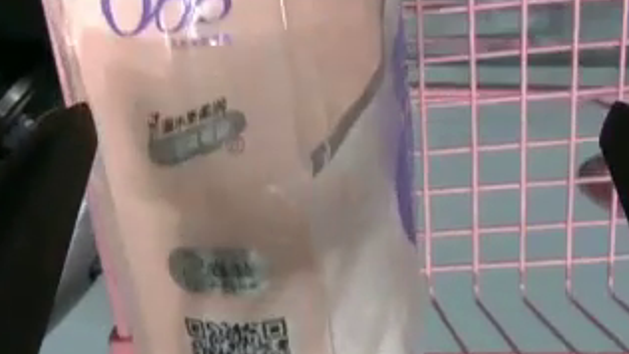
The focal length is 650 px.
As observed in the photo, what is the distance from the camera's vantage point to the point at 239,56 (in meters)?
0.143

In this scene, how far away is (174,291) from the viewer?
0.546 ft

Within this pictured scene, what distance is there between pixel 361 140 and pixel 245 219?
3.6cm

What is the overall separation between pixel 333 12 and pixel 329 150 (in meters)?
0.032

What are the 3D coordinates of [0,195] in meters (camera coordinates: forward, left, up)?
(0.104, 0.051, -0.003)

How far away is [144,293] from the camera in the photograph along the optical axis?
0.559ft

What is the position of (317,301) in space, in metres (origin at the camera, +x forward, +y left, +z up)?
(0.165, -0.001, -0.031)

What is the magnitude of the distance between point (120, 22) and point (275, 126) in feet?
0.138

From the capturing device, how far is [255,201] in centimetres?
15.4

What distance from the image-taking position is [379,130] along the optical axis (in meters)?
0.174

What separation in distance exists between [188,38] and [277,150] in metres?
0.032

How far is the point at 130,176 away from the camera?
0.520 ft

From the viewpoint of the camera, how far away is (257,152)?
0.494 ft

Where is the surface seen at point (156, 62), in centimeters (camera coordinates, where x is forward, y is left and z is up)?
(14.5, 3.6, 2.6)

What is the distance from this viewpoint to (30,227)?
0.110m

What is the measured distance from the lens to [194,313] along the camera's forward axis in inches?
6.58
